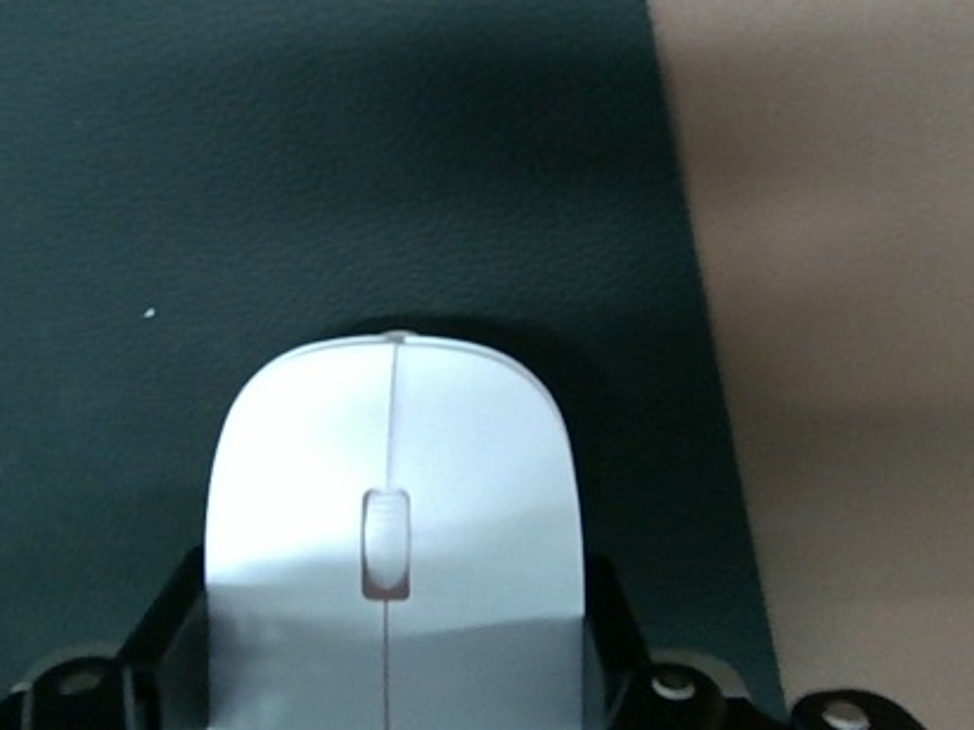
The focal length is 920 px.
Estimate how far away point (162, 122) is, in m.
0.147
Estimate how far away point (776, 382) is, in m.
0.147
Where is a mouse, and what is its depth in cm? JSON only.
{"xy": [396, 541], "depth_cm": 13.8}
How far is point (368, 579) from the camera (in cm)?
13.8
